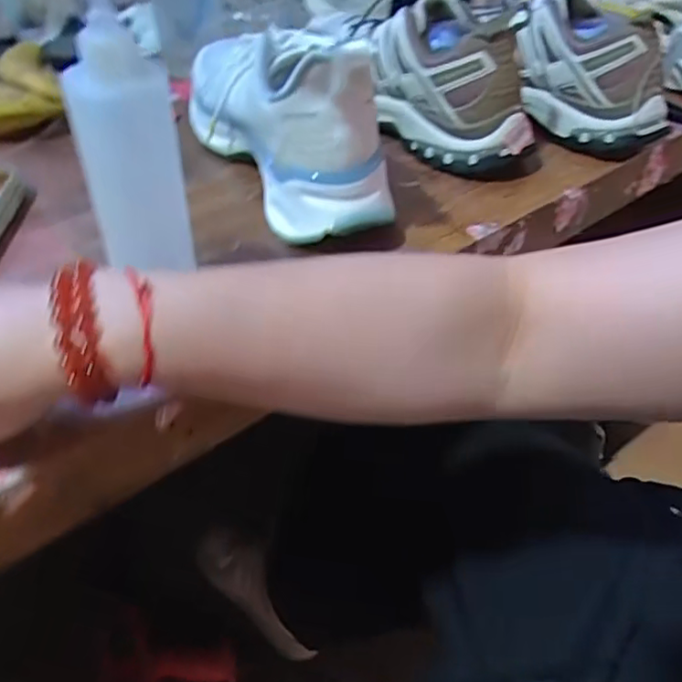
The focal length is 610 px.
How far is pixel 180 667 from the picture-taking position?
2.875ft

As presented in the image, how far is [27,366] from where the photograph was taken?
0.807 feet

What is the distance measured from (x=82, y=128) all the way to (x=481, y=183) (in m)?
0.32

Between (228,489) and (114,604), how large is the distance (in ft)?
0.84

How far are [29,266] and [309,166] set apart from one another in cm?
19.7

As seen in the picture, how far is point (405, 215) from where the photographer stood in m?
0.46

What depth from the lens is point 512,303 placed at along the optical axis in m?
0.30

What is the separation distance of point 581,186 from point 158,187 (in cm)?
36.2

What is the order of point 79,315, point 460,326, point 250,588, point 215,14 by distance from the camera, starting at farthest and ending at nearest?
point 250,588 > point 215,14 > point 460,326 > point 79,315

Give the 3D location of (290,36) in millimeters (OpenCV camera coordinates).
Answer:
(-34, -207, 415)

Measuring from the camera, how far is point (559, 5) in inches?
21.42

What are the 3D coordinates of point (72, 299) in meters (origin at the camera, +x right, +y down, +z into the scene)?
(-0.112, -0.017, 0.255)

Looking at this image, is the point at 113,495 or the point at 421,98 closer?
the point at 113,495

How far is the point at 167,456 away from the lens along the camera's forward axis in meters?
0.34

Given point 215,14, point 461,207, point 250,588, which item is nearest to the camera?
point 461,207

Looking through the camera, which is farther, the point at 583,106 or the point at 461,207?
the point at 583,106

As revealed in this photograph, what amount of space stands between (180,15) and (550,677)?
0.69 metres

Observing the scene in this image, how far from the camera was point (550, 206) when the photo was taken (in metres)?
0.49

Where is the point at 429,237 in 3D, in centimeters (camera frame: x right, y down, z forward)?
(6.5, -7.6, 44.9)

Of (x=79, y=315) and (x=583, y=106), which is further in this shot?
(x=583, y=106)

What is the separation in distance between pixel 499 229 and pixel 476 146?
0.08 meters

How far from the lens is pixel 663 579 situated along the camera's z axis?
0.43 m

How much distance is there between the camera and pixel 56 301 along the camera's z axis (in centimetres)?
25.4
